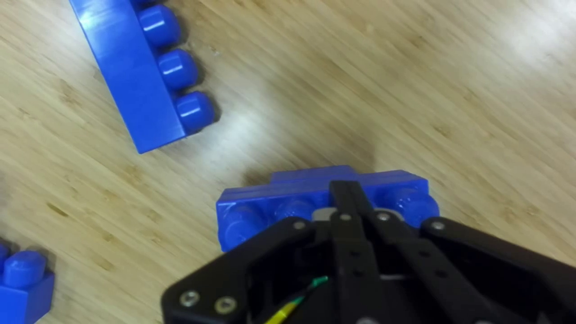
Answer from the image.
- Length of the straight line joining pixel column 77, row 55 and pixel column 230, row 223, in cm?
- Roughly 19.4 cm.
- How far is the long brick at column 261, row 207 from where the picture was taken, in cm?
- Approximately 17.9 cm.
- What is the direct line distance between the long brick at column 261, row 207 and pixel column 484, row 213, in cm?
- The distance is about 20.2 cm.
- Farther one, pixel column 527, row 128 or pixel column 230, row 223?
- Pixel column 527, row 128, by depth.
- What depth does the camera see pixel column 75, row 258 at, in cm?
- About 27.9 cm from the camera.
